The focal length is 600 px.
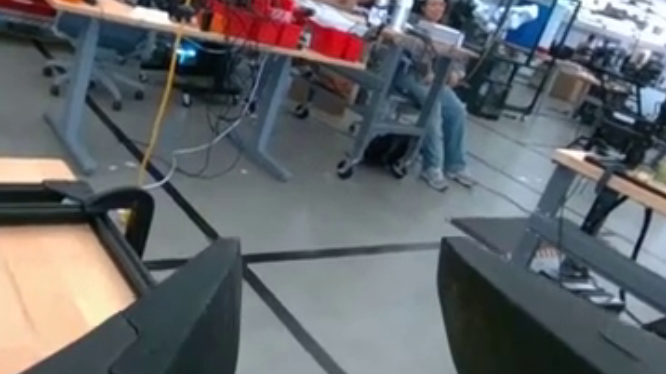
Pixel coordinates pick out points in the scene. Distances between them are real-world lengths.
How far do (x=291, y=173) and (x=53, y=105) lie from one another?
1.388 meters

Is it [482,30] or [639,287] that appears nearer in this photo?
[639,287]

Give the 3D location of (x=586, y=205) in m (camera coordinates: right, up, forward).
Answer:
(1.188, -0.083, 2.954)

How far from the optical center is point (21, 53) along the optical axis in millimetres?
3777

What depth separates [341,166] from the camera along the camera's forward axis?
12.154 ft

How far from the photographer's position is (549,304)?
8.0 centimetres

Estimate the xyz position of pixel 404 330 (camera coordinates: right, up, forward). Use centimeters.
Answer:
(26.7, -54.7, 237.3)

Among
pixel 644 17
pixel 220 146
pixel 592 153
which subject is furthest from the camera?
pixel 644 17

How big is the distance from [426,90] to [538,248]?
1.492 metres

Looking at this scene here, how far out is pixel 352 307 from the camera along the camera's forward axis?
2.381 metres

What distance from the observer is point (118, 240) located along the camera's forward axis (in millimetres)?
681

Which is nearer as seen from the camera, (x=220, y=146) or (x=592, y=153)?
(x=592, y=153)

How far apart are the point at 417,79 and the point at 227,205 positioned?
1.670m

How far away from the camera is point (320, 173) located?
3.659m

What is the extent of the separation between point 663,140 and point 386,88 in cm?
146.9

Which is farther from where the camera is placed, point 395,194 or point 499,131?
point 499,131

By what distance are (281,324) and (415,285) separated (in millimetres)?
842

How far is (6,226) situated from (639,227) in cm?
327.1

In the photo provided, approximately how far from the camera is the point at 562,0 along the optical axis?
508.8 centimetres

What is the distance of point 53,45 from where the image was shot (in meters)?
4.186

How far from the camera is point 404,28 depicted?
3.568 m

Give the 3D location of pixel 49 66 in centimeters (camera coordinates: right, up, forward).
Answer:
(-180.8, 76.9, 364.3)

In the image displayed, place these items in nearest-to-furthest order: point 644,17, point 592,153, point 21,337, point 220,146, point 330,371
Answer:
point 21,337 < point 330,371 < point 592,153 < point 220,146 < point 644,17
